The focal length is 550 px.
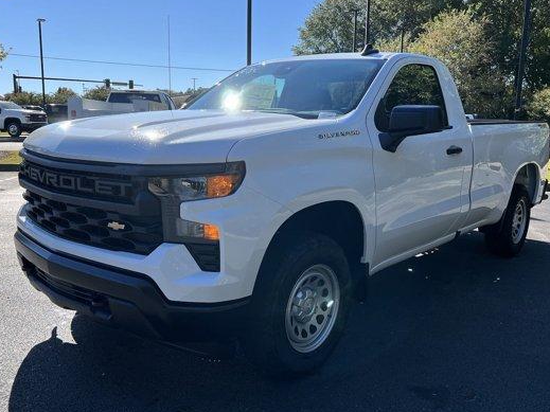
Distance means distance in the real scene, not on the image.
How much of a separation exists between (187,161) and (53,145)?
0.97 metres

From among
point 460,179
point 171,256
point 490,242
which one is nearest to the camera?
point 171,256

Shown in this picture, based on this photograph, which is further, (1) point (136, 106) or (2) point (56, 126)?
(1) point (136, 106)

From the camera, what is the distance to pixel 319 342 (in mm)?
3357

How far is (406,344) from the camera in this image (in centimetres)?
384

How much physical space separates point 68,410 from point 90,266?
80cm

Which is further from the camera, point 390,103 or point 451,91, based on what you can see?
point 451,91

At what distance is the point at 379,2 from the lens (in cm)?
4351

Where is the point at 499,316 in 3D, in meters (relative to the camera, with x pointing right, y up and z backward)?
(1.81, -0.89, -4.41)

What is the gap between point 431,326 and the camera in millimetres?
4170

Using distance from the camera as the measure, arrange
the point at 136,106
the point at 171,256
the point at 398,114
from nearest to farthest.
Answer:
the point at 171,256
the point at 398,114
the point at 136,106

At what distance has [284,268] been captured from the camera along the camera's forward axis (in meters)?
2.93

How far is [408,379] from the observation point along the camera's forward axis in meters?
3.34

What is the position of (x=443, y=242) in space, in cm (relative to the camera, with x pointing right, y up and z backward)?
(144, -31, -466)

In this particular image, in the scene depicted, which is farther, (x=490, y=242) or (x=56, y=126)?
(x=490, y=242)

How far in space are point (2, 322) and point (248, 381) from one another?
1.99 m

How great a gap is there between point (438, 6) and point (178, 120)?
35.1m

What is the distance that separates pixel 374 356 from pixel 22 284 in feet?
10.3

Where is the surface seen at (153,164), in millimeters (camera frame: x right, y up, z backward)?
(-580, 197, -2605)

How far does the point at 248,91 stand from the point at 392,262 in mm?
1748

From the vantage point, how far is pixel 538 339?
13.0 ft

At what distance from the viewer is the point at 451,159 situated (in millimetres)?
4333

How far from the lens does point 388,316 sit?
435cm
